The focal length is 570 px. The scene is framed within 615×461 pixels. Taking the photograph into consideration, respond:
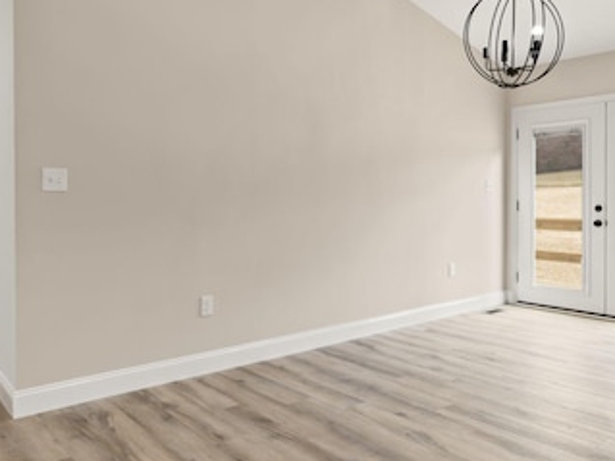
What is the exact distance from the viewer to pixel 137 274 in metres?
3.57

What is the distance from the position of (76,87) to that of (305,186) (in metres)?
1.80

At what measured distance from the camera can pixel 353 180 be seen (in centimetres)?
475

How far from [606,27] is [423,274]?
8.99ft

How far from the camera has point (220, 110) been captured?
389 centimetres

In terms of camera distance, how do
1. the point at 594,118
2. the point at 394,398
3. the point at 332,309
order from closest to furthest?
1. the point at 394,398
2. the point at 332,309
3. the point at 594,118

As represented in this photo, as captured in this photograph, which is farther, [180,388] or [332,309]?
[332,309]

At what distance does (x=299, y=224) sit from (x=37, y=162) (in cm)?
190

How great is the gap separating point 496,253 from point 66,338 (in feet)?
14.7

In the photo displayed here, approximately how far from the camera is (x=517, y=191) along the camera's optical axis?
618 centimetres

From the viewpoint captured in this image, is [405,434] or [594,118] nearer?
[405,434]

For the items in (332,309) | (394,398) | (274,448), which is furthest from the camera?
(332,309)

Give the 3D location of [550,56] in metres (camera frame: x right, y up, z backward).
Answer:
(2.45, 1.76, -5.67)

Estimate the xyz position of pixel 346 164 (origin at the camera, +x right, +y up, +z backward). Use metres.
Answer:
(0.32, 0.55, -4.69)

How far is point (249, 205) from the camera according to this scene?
4.08 meters

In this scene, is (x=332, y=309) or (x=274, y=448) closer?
(x=274, y=448)

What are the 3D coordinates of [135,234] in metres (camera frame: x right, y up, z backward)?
(-1.05, -0.02, -3.55)

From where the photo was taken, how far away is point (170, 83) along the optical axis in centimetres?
364

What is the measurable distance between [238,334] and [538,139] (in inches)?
155

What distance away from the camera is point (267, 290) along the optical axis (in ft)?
13.8

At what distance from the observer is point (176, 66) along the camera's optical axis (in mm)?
3661

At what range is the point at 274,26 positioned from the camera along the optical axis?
4163 millimetres

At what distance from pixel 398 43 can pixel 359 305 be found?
235 cm
